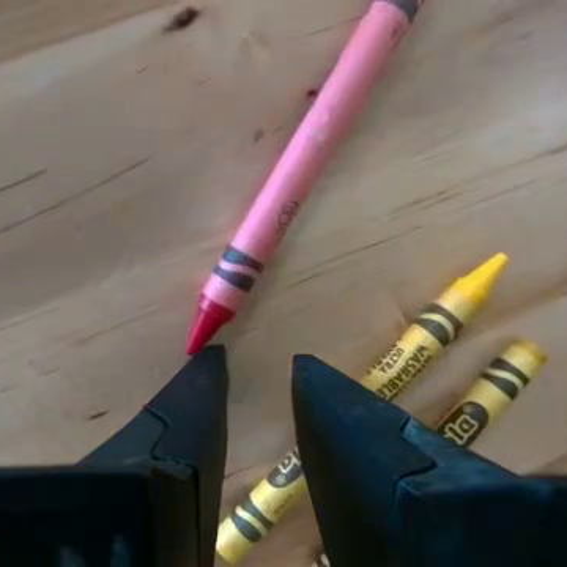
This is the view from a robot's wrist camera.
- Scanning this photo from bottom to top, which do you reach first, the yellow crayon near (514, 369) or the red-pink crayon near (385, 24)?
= the yellow crayon
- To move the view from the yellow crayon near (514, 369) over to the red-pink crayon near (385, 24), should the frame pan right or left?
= left
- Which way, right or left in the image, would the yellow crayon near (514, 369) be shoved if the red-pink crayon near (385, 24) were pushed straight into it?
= right
